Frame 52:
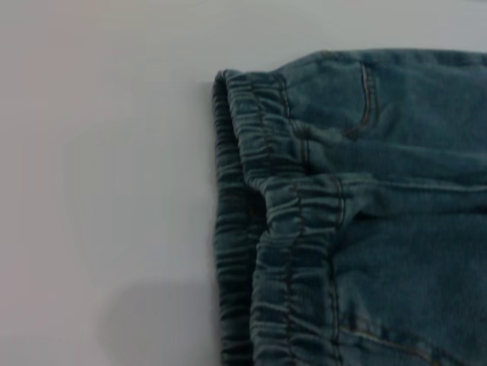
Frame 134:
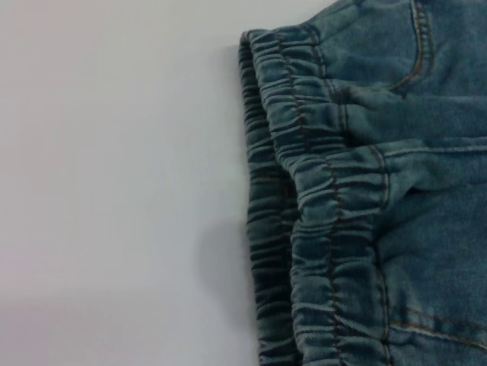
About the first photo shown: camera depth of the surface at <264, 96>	0.357 m
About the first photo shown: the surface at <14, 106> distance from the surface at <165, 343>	0.201 m
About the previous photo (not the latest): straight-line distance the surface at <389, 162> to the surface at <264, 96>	0.106 m
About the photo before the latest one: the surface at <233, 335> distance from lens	0.252 m
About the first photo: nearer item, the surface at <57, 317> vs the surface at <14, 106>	the surface at <57, 317>
